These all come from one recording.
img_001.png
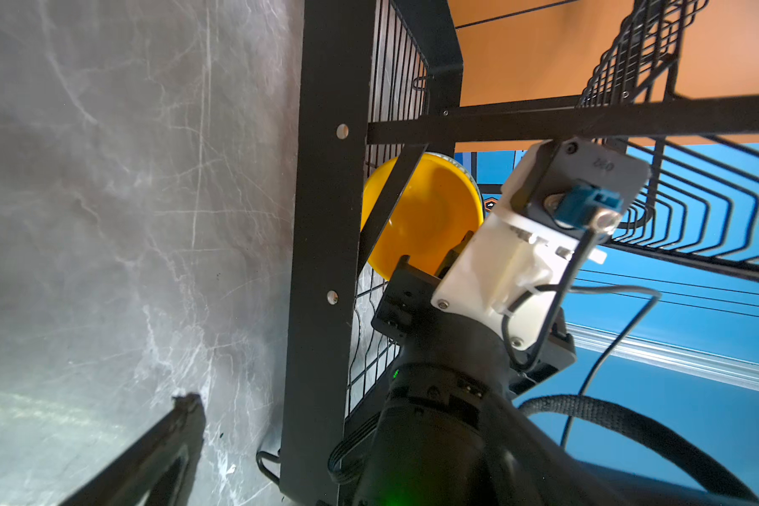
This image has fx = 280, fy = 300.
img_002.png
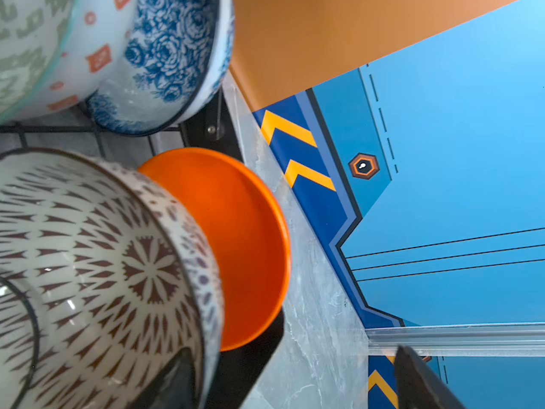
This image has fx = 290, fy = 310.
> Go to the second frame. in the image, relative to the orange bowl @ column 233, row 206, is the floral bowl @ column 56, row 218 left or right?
Left.
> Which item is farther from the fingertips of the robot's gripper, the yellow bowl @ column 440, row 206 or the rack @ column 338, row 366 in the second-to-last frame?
The yellow bowl.
